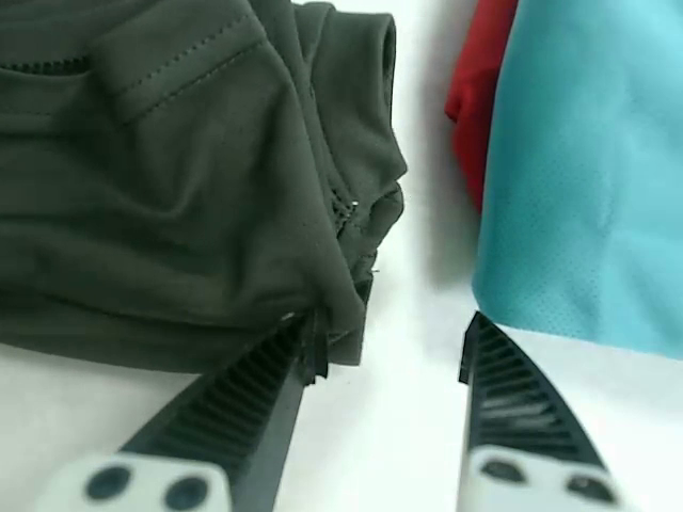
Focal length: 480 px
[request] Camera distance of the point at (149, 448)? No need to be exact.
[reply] Estimated at 8 centimeters.
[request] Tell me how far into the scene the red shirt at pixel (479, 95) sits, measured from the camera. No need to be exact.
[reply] The red shirt at pixel (479, 95) sits about 14 centimeters away.
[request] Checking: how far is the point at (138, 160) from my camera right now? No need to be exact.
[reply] 13 centimeters, roughly.
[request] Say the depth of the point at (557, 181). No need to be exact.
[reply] Somewhere near 12 centimeters.
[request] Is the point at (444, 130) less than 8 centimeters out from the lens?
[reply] No.
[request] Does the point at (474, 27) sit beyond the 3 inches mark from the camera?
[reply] Yes.
